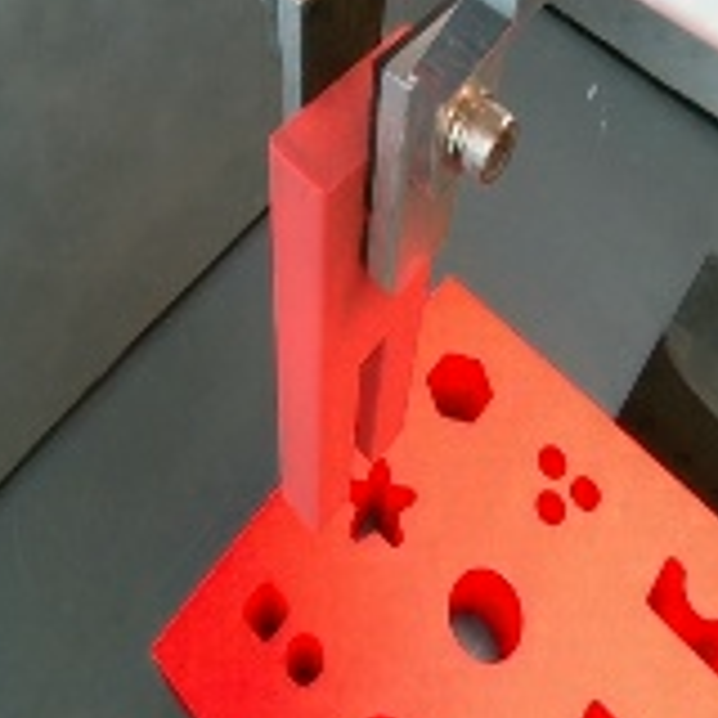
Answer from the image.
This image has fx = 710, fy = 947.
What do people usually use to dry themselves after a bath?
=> A towel
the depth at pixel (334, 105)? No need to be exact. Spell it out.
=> thirteen centimetres
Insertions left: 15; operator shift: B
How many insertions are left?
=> 15 insertions
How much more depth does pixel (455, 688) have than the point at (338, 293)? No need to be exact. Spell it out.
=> eighteen centimetres
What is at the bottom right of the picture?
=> It is a red board with holes of different shapes.
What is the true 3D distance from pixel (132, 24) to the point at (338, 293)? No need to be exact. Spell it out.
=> thirty-three centimetres
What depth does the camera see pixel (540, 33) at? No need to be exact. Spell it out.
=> sixty centimetres
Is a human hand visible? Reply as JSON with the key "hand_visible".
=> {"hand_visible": true}
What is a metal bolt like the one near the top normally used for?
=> Fastening parts together
